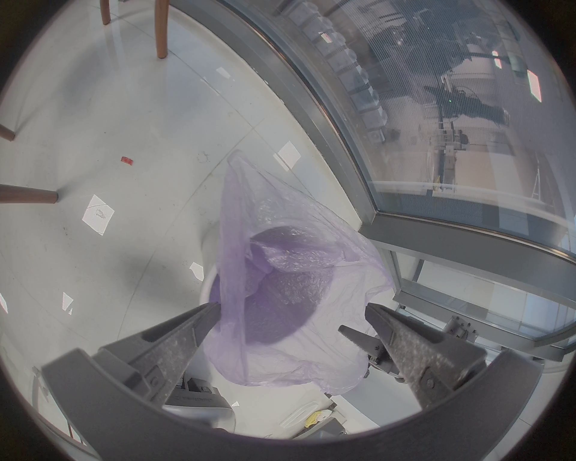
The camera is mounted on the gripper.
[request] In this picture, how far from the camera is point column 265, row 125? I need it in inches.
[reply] About 15.1in.
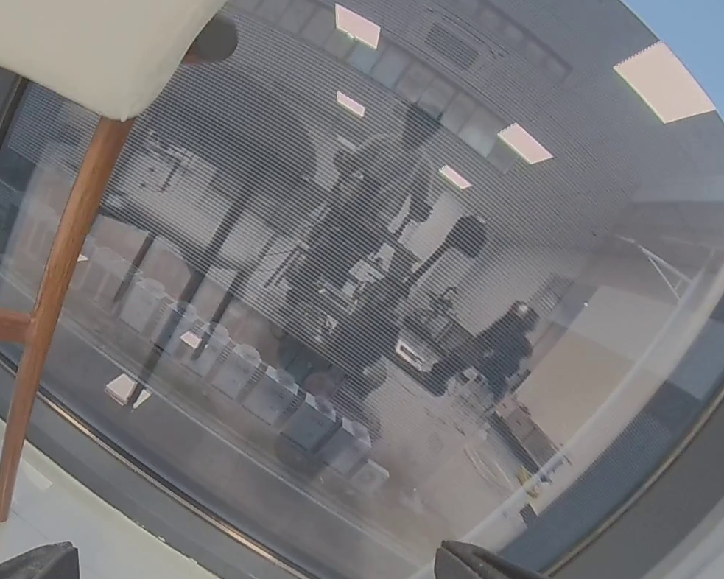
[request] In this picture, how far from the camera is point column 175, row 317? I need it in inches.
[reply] About 22.6in.
